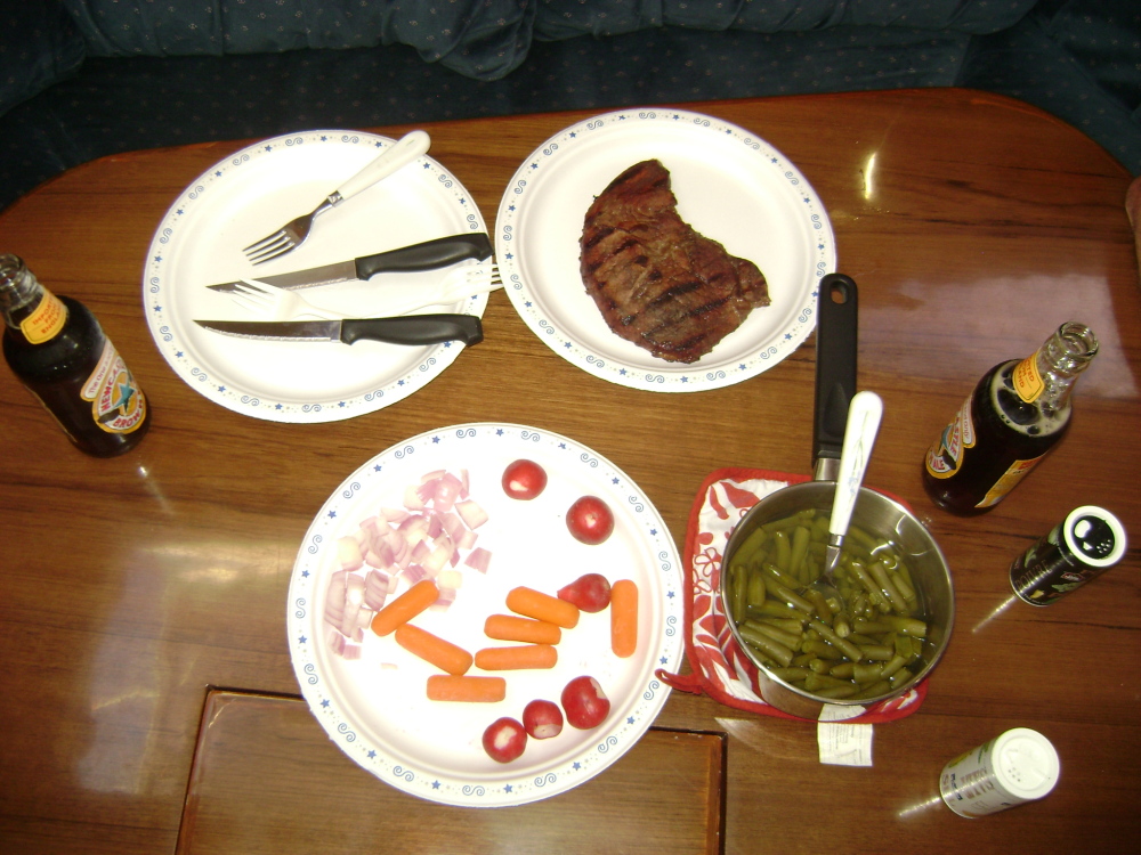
The distance between the lens and the white paper plate seen at (520, 558) is 70.6 cm.
Out of the plastic fork seen at (306, 310) and the pot of green beans seen at (867, 578), closest to the camera is the pot of green beans.
The plate with cutlery seen at (317, 277) lies at roughly 76.7 cm from the camera.
The estimated depth of the spot at (531, 414) from the camera is 74.7 cm.
The distance between the lens and the black-handled knife seen at (361, 328) is 74.0 cm.
